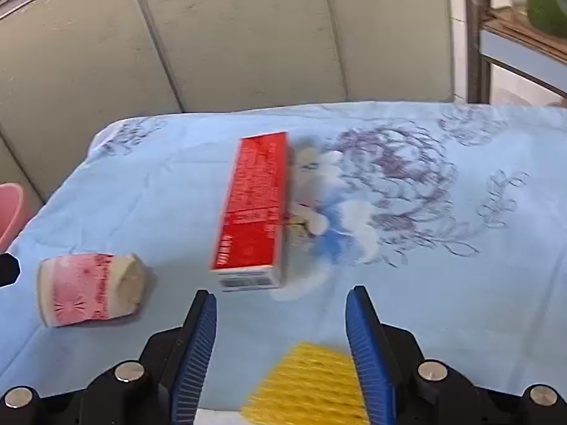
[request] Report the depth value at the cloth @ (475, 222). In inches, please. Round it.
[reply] ~9 in
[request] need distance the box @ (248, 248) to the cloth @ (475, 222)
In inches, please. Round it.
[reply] ~6 in
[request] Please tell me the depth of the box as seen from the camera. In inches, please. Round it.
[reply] ~9 in
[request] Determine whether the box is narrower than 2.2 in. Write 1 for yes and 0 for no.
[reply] 1
